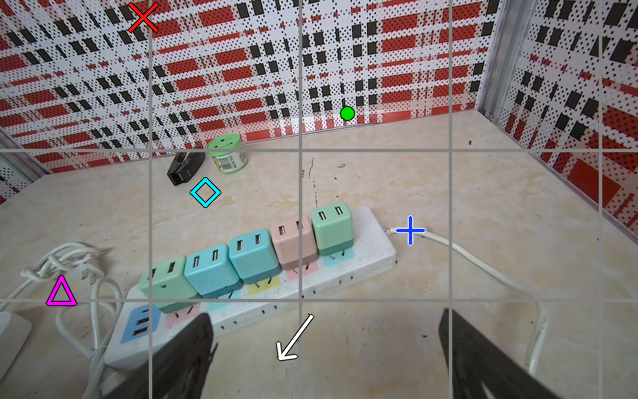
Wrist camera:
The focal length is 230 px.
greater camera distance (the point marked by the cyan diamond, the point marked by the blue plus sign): The point marked by the cyan diamond
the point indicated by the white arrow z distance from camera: 22 centimetres
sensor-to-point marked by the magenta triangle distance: 33 centimetres
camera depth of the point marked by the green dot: 58 centimetres
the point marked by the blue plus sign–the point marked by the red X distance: 62 centimetres
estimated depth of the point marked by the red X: 46 centimetres
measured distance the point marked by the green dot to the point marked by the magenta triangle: 59 centimetres
